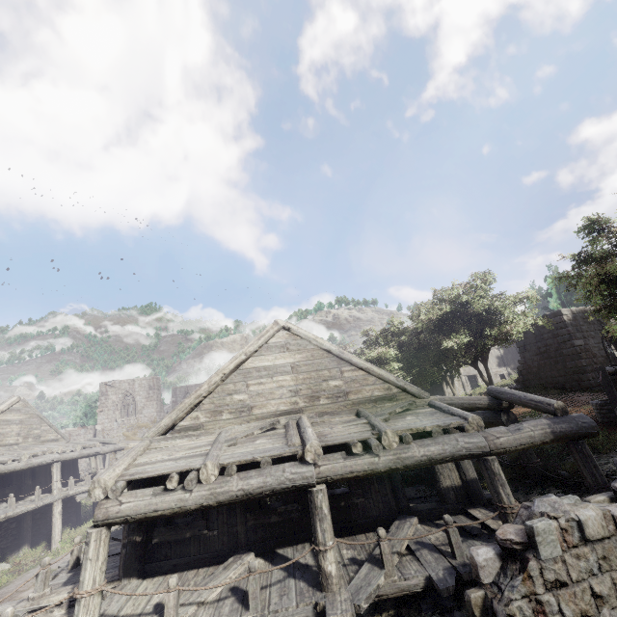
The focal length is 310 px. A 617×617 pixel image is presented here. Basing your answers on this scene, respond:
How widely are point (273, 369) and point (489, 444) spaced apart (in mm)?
6072

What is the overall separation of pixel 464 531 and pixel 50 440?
2629cm

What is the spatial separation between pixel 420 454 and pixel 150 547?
7.17 metres

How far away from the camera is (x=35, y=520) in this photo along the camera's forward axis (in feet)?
62.6

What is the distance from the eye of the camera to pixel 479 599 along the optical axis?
477 cm

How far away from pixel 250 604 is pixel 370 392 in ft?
19.0

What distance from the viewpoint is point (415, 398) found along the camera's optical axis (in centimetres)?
979

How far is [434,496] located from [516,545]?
5.53 metres

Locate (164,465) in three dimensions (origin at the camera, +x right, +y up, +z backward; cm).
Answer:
(-332, -361, -710)

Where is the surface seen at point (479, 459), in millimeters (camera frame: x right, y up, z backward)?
(4076, -3593, -7348)

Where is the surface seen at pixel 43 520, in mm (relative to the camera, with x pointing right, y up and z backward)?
(-16848, -13472, -19641)

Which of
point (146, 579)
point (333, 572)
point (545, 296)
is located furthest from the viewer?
point (545, 296)

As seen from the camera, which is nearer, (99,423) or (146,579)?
(146,579)

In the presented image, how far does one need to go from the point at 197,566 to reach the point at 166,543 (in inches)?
38.8

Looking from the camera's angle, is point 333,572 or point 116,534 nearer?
point 333,572

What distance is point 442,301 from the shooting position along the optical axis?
2278cm

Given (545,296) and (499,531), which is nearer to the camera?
(499,531)

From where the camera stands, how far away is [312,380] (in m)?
9.77

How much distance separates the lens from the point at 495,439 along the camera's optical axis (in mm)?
7328

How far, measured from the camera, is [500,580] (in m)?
4.74

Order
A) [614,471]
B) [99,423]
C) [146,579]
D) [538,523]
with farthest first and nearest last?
[99,423] > [614,471] > [146,579] > [538,523]

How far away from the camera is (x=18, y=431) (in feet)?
64.1

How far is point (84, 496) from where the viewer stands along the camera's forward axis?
20.3 meters
